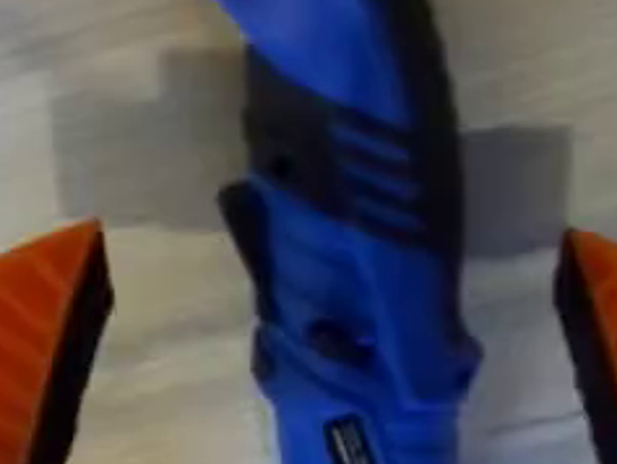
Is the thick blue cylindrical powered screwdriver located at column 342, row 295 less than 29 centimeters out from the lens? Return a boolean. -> true
